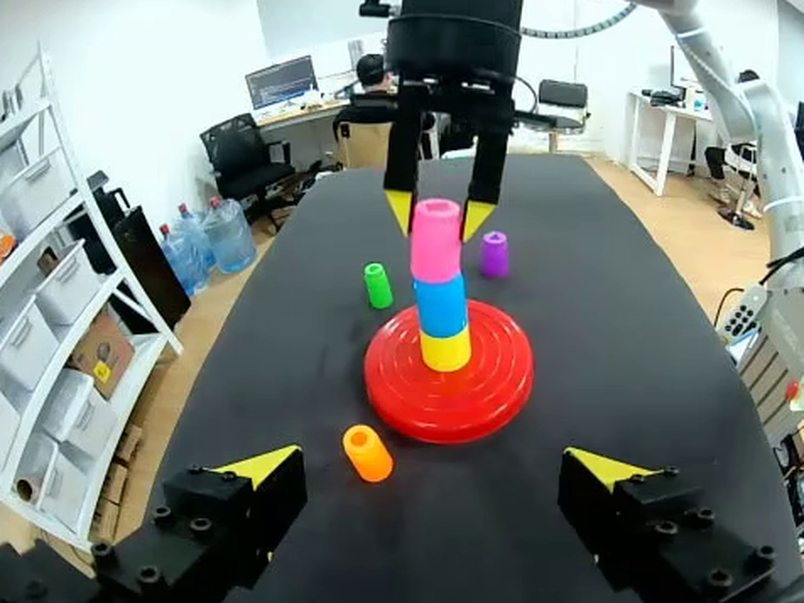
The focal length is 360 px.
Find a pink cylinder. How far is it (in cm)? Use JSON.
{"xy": [438, 218], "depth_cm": 23.7}
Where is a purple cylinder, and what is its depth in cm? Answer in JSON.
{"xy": [494, 244], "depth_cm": 43.8}
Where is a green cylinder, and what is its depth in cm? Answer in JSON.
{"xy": [377, 286], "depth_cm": 43.0}
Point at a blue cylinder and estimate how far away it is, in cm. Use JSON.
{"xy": [441, 299], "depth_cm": 28.1}
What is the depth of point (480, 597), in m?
0.208
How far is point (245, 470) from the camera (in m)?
0.081
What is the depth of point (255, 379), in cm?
38.5
